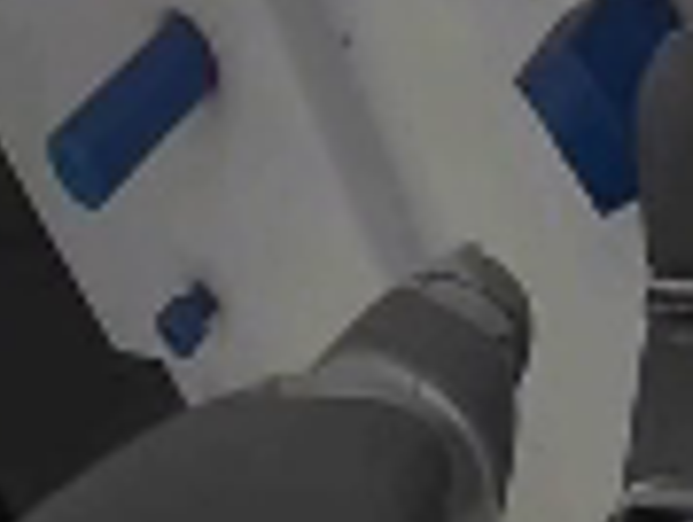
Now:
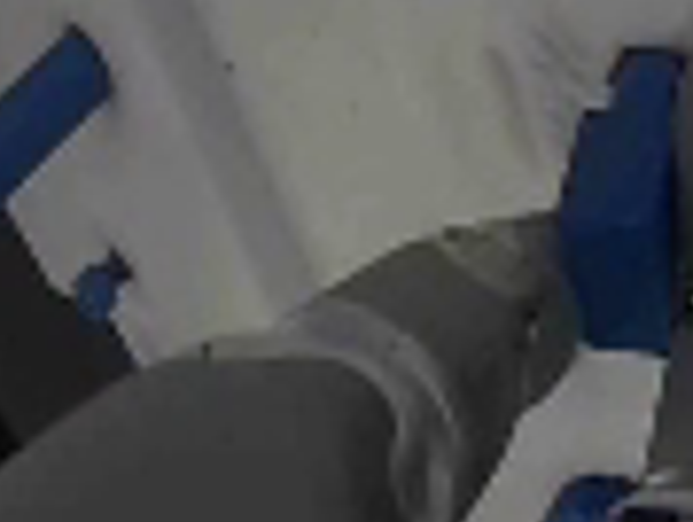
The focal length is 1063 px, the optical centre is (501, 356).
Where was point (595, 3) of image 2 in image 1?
out of view
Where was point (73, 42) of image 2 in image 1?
[174, 29]
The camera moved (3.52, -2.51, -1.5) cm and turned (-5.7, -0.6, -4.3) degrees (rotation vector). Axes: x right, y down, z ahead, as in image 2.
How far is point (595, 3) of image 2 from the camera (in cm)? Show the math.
Match in image 1: out of view, so can't triangulate
Depth by eye ≈ 13.9 cm
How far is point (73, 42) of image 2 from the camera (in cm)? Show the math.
Match in image 1: (174, 29)
Lens distortion: too large to triangulate
Depth by eye ≈ 22.6 cm
